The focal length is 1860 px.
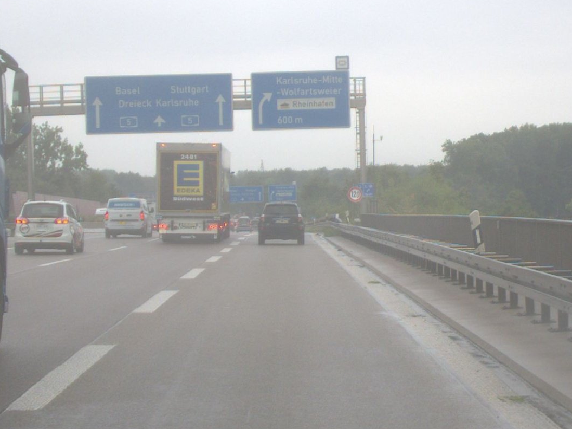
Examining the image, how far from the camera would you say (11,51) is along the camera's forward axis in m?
17.9

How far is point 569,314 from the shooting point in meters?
20.1

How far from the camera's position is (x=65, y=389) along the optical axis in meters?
14.0

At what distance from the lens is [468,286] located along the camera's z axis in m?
27.3

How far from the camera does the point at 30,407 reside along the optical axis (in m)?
12.9

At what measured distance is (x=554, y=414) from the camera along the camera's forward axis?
12.3 m

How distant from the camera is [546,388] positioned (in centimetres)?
1409

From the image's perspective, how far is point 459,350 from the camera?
17372 mm

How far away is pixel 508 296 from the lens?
24142 millimetres
